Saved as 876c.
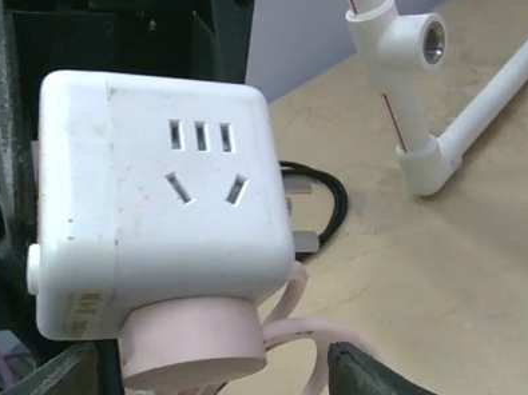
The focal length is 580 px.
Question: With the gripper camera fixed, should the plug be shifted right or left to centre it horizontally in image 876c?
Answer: Right

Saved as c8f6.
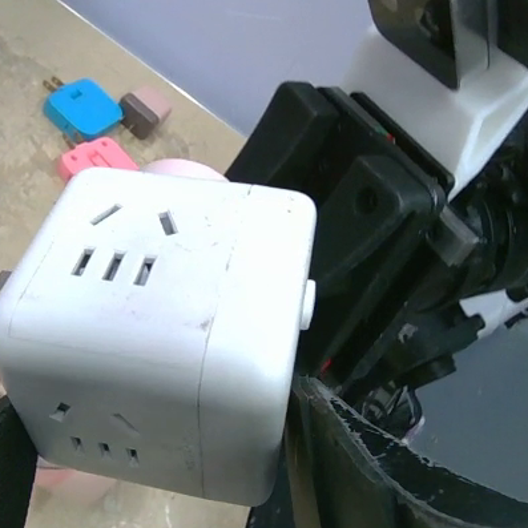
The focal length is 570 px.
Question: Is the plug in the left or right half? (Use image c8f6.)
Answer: Left

